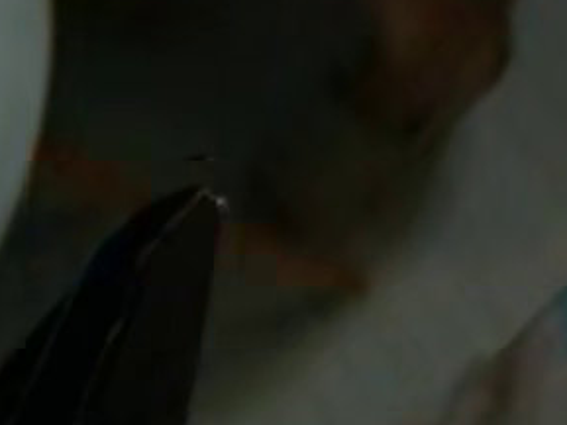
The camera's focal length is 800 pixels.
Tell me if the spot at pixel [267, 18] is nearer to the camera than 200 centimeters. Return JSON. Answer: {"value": true}
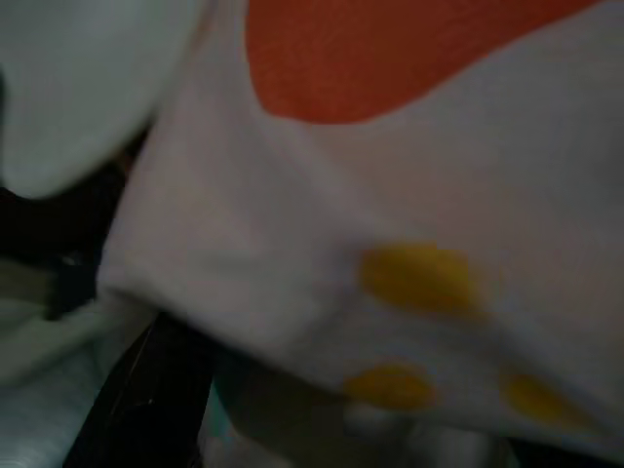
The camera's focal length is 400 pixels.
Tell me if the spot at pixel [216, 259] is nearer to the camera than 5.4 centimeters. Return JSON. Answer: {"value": false}
